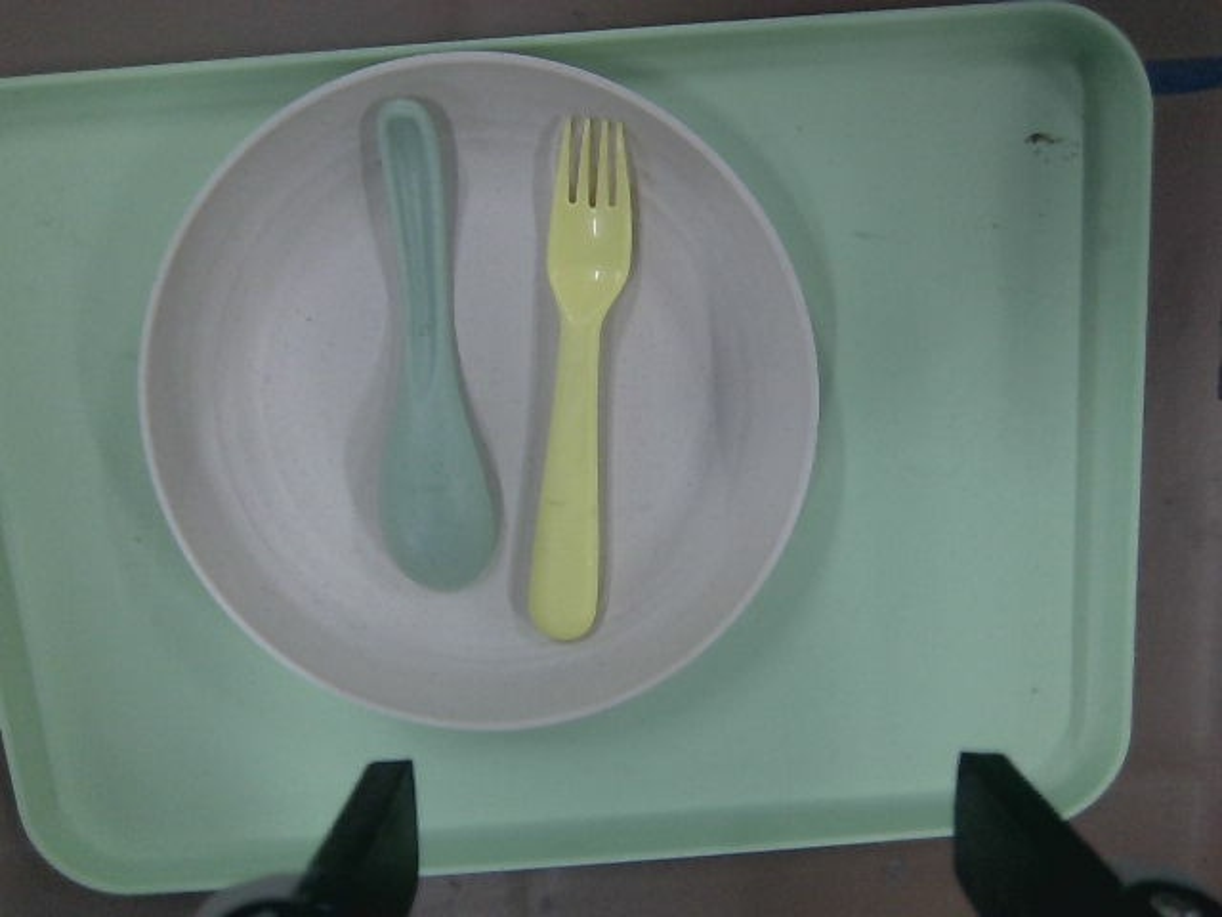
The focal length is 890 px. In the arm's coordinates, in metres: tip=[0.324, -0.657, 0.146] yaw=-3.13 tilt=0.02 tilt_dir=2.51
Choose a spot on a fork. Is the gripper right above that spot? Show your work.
Fork: at (592, 199)
Spot straight below the gripper: (646, 586)
Error right in the image ≈ -0.015 m
Error up in the image ≈ 0.124 m
Image right, in the arm's axes = (cos(yaw), sin(yaw)) = (cos(-3.13), sin(-3.13)) = (-1.000, -0.012)
Image up, in the arm's axes = (-sin(yaw), cos(yaw)) = (0.012, -1.000)
Move = error right · image right + error up · image up = -0.015 · (-1.000, -0.012) + 0.124 · (0.012, -1.000) = (0.016, -0.124) m
Goal = tip + move = (0.324, -0.657) + (0.016, -0.124) = (0.340, -0.781) m
Distance to move = √(0.016² + (-0.124)²) = 0.125 m
Lined up (within 0.02 m)? 0.125 ≥ 0.02, so no
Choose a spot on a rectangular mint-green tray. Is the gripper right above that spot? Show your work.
Rectangular mint-green tray: at (944, 163)
Spot straight below the gripper: (646, 586)
Error right in the image ≈ 0.096 m
Error up in the image ≈ 0.134 m
Image right, in the arm's axes = (cos(yaw), sin(yaw)) = (cos(-3.13), sin(-3.13)) = (-1.000, -0.012)
Image up, in the arm's axes = (-sin(yaw), cos(yaw)) = (0.012, -1.000)
Move = error right · image right + error up · image up = 0.096 · (-1.000, -0.012) + 0.134 · (0.012, -1.000) = (-0.094, -0.135) m
Goal = tip + move = (0.324, -0.657) + (-0.094, -0.135) = (0.230, -0.792) m
Distance to move = √((-0.094)² + (-0.135)²) = 0.165 m
Lined up (within 0.02 m)? 0.165 ≥ 0.02, so no
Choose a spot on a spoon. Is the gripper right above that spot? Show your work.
Spoon: at (440, 516)
Spot straight below the gripper: (646, 586)
Error right in the image ≈ -0.067 m
Error up in the image ≈ 0.026 m
Image right, in the arm's axes = (cos(yaw), sin(yaw)) = (cos(-3.13), sin(-3.13)) = (-1.000, -0.012)
Image up, in the arm's axes = (-sin(yaw), cos(yaw)) = (0.012, -1.000)
Move = error right · image right + error up · image up = -0.067 · (-1.000, -0.012) + 0.026 · (0.012, -1.000) = (0.067, -0.025) m
Goal = tip + move = (0.324, -0.657) + (0.067, -0.025) = (0.391, -0.682) m
Distance to move = √(0.067² + (-0.025)²) = 0.072 m
Lined up (within 0.02 m)? 0.072 ≥ 0.02, so no
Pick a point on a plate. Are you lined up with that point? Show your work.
Plate: at (270, 352)
Spot straight below the gripper: (646, 586)
Error right in the image ≈ -0.117 m
Error up in the image ≈ 0.080 m
Image right, in the arm's axes = (cos(yaw), sin(yaw)) = (cos(-3.13), sin(-3.13)) = (-1.000, -0.012)
Image up, in the arm's axes = (-sin(yaw), cos(yaw)) = (0.012, -1.000)
Move = error right · image right + error up · image up = -0.117 · (-1.000, -0.012) + 0.080 · (0.012, -1.000) = (0.118, -0.079) m
Goal = tip + move = (0.324, -0.657) + (0.118, -0.079) = (0.442, -0.736) m
Distance to move = √(0.118² + (-0.079)²) = 0.142 m
Lined up (within 0.02 m)? 0.142 ≥ 0.02, so no
